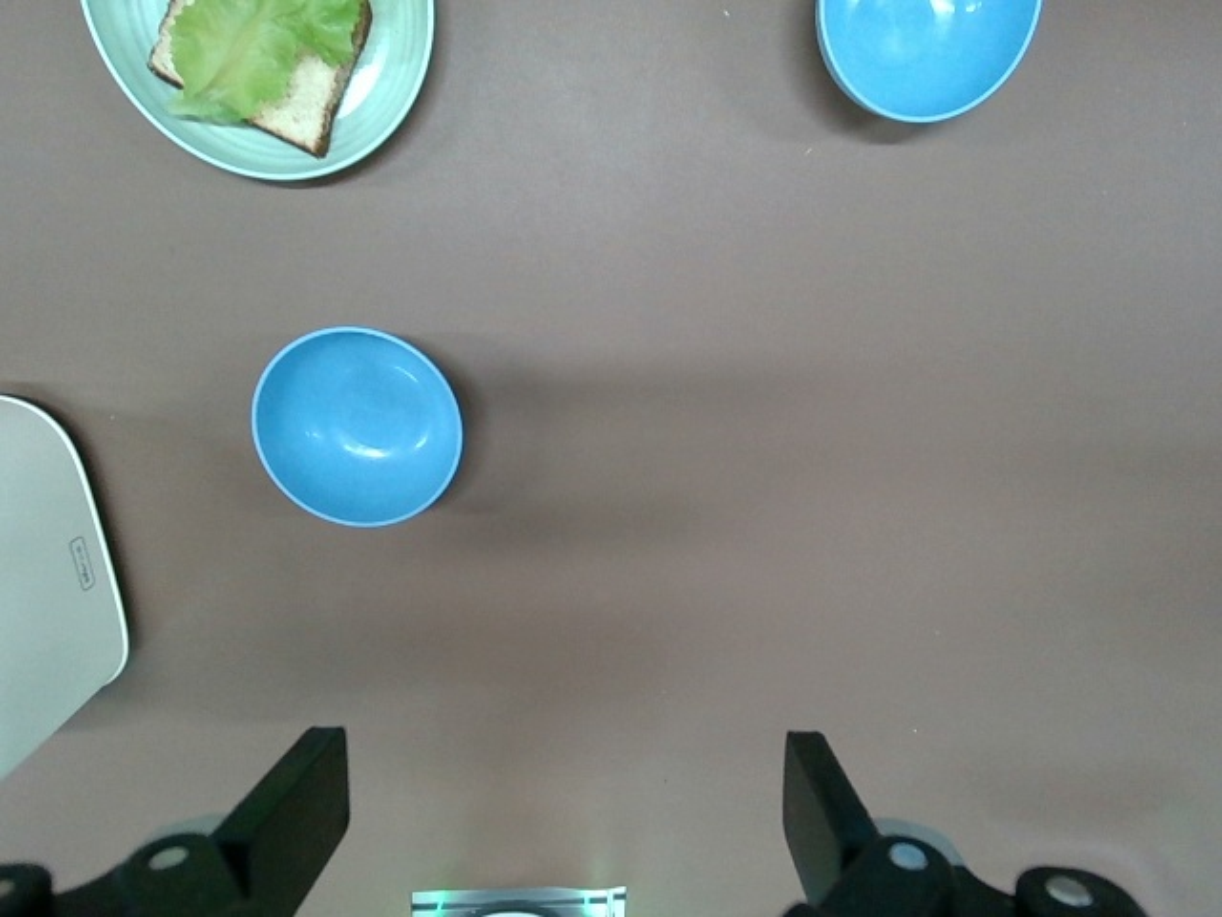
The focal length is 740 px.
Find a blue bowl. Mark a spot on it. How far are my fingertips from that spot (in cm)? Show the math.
Where the fingertips would meet: at (570, 746), depth ≈ 16.4 cm
Blue bowl: at (354, 411), depth ≈ 52.3 cm
Ahead = object depth - fingertip depth = 52.3 - 16.4 = 35.9 cm
Right of the fingertips ≈ -17.6 cm
Down from the fingertips ≈ -10.1 cm
Straight-line distance = √(ahead² + right² + down²) = √(35.9² + (-17.6)² + (-10.1)²) = 41.2 cm
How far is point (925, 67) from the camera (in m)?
0.477
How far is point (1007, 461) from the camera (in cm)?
58.2
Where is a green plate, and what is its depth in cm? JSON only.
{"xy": [388, 77], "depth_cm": 46.4}
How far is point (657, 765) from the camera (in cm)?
65.0
